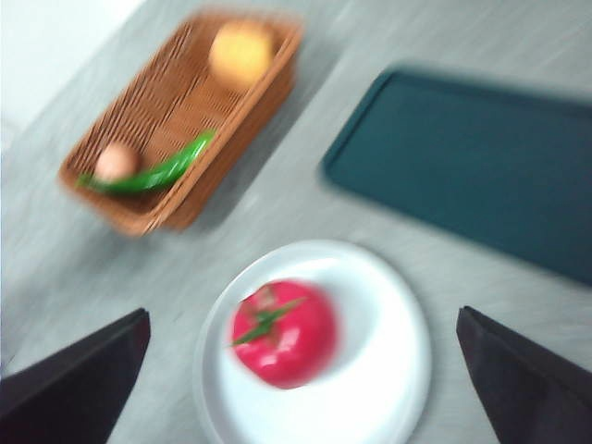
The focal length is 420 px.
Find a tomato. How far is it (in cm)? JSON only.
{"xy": [284, 326], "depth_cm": 29.4}
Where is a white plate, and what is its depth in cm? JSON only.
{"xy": [366, 400], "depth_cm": 30.4}
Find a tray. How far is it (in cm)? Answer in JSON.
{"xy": [173, 101], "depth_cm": 53.7}
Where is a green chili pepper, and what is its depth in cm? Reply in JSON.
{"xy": [163, 175], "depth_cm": 44.6}
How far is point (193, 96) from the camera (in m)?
0.542
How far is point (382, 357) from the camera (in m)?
0.313
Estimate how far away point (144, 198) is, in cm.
46.7
